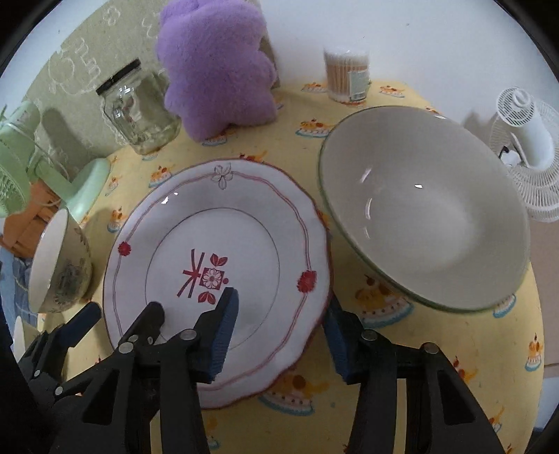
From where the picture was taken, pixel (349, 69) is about 18.1 centimeters away.
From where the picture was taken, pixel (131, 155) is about 27.9 centimeters away.
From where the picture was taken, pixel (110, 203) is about 23.3 centimeters away.
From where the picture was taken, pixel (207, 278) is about 14.9 centimeters away.
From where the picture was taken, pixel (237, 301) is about 11.5 centimeters away.
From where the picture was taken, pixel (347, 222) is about 7.8 centimeters away.
